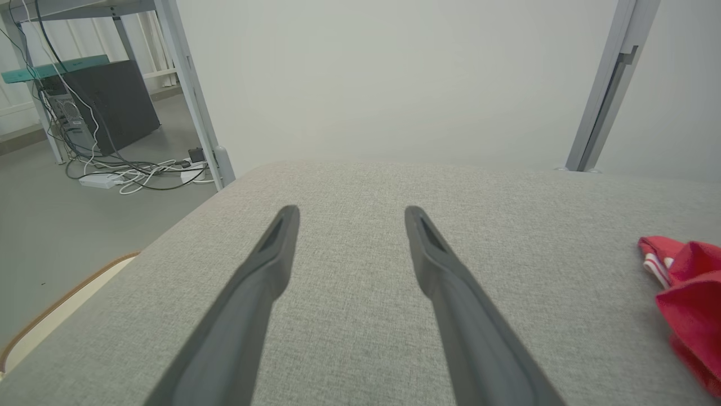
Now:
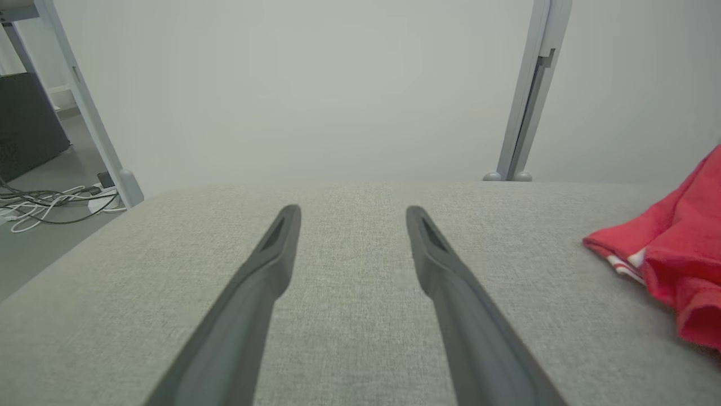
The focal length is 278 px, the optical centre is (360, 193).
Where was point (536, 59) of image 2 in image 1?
[617, 56]
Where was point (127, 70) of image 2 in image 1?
[232, 60]
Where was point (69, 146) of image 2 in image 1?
[159, 126]
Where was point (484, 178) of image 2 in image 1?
[554, 169]
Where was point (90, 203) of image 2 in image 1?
[182, 174]
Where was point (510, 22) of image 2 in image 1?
[593, 19]
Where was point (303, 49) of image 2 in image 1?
[386, 43]
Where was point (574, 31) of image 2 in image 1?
[659, 29]
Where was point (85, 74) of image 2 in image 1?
[197, 62]
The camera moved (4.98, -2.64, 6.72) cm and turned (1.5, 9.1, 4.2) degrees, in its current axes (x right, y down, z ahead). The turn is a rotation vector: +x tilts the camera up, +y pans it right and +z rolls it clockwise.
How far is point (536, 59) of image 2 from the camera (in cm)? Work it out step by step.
In image 1: (617, 56)
Lens distortion: too large to triangulate
Estimated depth ≈ 53.5 cm
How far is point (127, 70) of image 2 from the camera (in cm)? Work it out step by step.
In image 1: (232, 60)
Lens distortion: too large to triangulate
Estimated depth ≈ 61.2 cm
